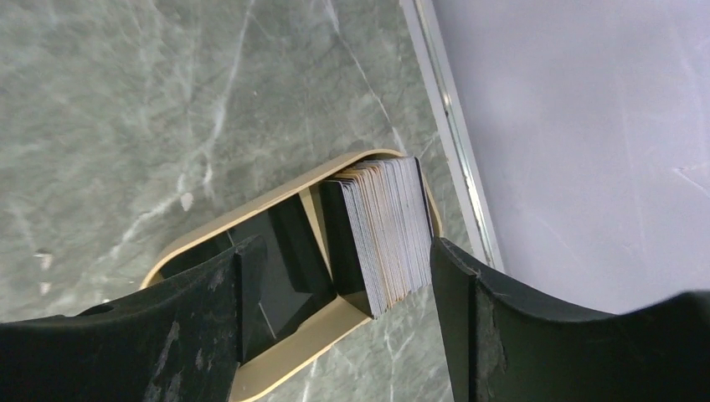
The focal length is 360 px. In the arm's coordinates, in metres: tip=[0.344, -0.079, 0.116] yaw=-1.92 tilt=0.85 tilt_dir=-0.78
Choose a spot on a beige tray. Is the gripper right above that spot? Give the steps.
Beige tray: at (270, 368)
Where the gripper would land: (287, 211)
Offset right in the image ≈ -0.019 m
Offset up in the image ≈ -0.095 m
Image right, in the arm's axes = (cos(yaw), sin(yaw)) = (cos(-1.92), sin(-1.92)) = (-0.342, -0.940)
Image up, in the arm's axes = (-sin(yaw), cos(yaw)) = (0.940, -0.342)
Move = offset right × image right + offset up × image up = -0.019 × (-0.342, -0.940) + (-0.095) × (0.940, -0.342) = (-0.083, 0.050) m
Target = tip + move = (0.344, -0.079) + (-0.083, 0.050) = (0.261, -0.029) m
Distance to move = √((-0.083)² + 0.050²) = 0.097 m
Lined up (within 0.02 m)? 0.097 ≥ 0.02, so no
